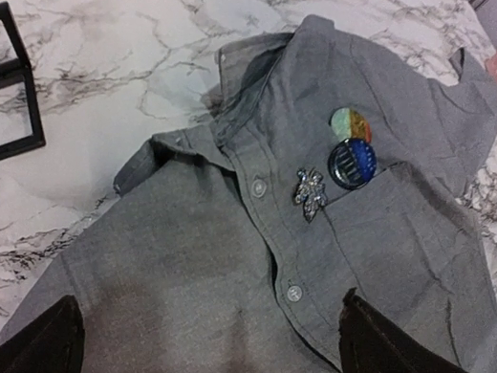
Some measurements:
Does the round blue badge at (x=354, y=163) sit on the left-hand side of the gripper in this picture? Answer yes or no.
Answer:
no
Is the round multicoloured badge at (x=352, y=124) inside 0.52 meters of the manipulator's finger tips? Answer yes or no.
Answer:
yes
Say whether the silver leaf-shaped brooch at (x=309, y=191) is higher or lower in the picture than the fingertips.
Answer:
The silver leaf-shaped brooch at (x=309, y=191) is higher in the picture.
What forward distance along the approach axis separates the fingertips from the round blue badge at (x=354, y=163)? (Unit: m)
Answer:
Around 0.162 meters to go.
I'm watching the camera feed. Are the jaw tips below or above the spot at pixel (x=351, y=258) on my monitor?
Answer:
The jaw tips appear below the spot at pixel (x=351, y=258) in the frame.
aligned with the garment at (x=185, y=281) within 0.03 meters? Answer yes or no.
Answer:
no
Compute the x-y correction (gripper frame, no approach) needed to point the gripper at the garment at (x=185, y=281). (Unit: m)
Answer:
Move the gripper 0.015 meters left and 0.061 meters down.
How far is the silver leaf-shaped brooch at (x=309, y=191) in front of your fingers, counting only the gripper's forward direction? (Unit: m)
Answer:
0.140 meters.
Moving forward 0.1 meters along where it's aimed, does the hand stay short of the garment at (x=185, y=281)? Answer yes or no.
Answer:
no
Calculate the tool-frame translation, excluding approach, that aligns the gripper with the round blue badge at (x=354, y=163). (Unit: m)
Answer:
Go 0.117 meters right and 0.028 meters down.
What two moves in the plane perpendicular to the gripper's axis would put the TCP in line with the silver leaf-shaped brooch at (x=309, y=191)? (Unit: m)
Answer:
Go 0.073 meters right and 0.040 meters down.
